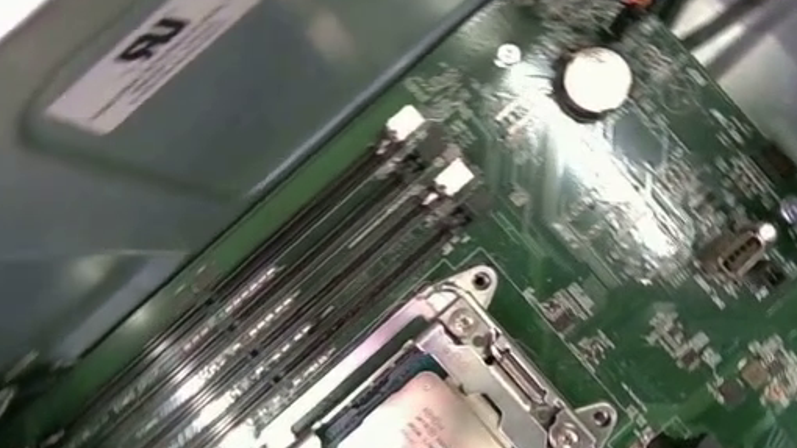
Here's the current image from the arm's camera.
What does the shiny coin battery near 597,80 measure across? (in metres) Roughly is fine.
Approximately 0.02m.
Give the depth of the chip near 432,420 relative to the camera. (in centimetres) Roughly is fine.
Approximately 18cm.
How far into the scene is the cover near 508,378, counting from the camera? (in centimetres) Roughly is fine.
Approximately 18cm.
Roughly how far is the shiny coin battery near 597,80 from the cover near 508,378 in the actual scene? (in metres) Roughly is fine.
Approximately 0.09m.
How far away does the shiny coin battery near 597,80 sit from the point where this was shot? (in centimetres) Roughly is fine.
Approximately 18cm.
